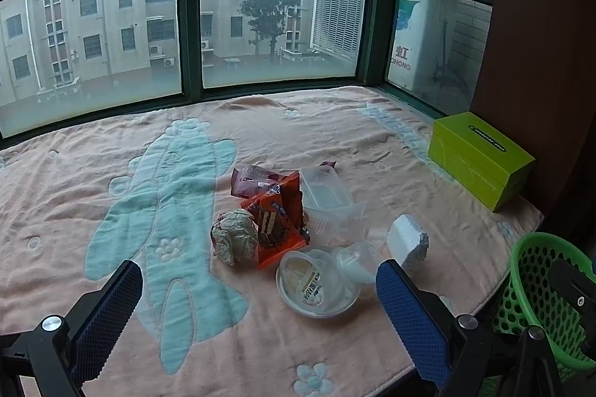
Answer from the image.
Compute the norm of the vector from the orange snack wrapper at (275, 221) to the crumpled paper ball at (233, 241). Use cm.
5.3 centimeters
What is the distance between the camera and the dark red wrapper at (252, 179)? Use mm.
434 millimeters
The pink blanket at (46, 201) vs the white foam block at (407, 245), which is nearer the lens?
the white foam block
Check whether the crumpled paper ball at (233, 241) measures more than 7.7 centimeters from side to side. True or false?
false
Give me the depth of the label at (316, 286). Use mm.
268 millimeters
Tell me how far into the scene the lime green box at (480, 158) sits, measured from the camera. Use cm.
40.9 centimeters
